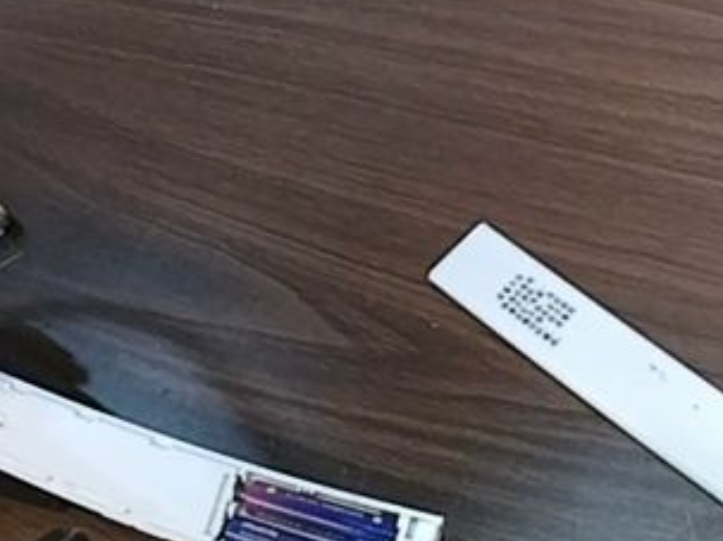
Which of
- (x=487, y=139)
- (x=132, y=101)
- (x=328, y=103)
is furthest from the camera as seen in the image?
(x=132, y=101)

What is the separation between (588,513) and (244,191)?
0.587 ft

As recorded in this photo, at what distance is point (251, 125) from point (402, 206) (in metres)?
0.081

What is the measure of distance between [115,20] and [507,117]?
21.8cm

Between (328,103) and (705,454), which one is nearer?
(705,454)

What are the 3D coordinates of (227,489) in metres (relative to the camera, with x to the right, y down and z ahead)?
(-0.039, 0.063, 0.226)

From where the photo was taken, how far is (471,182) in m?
0.301

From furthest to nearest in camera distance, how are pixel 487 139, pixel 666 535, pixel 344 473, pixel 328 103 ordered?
pixel 328 103
pixel 487 139
pixel 344 473
pixel 666 535

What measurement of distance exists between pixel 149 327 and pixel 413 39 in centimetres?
16.8

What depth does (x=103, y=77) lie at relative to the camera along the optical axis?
375mm

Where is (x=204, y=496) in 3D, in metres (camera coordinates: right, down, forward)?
(-0.045, 0.066, 0.226)

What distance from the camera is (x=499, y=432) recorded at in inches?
9.82

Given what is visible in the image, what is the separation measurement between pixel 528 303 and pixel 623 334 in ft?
0.110

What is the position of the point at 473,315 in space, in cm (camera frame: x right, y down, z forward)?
(3.8, 1.5, 27.2)

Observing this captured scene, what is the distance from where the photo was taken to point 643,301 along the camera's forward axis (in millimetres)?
261

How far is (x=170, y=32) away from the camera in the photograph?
384 millimetres

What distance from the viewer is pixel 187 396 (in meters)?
0.278

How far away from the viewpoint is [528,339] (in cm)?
26.0

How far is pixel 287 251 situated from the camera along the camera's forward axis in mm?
301

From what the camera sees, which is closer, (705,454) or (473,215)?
(705,454)

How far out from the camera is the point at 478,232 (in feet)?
0.928

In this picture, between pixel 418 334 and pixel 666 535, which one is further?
pixel 418 334

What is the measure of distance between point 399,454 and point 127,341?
0.111m
